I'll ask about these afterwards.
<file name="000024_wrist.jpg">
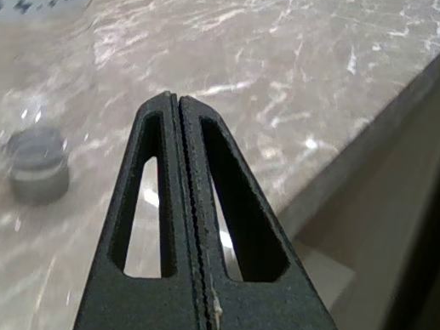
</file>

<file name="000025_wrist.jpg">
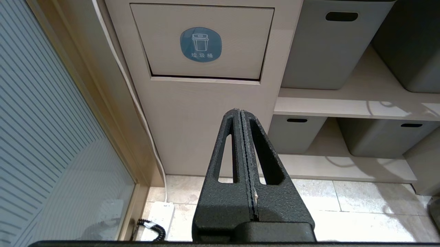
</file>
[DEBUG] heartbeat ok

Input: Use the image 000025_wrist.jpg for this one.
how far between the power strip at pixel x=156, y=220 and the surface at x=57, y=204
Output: 453 mm
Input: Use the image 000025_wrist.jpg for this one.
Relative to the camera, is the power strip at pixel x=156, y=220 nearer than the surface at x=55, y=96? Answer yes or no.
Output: No
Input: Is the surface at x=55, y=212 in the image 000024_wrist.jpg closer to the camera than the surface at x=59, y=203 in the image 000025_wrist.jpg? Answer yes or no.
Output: Yes
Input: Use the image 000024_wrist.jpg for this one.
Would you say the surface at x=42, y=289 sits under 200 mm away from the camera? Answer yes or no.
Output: No
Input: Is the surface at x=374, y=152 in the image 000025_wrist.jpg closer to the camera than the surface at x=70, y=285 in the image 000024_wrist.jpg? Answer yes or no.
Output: No
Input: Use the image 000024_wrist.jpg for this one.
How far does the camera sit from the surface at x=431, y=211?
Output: 731 mm
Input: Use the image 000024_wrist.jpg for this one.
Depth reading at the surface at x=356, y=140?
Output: 365 mm
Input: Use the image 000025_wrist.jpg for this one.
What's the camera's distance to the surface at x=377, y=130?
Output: 906 mm
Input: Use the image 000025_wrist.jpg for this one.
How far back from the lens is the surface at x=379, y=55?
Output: 914 mm
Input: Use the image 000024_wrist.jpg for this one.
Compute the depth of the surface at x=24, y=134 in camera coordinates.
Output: 266 mm
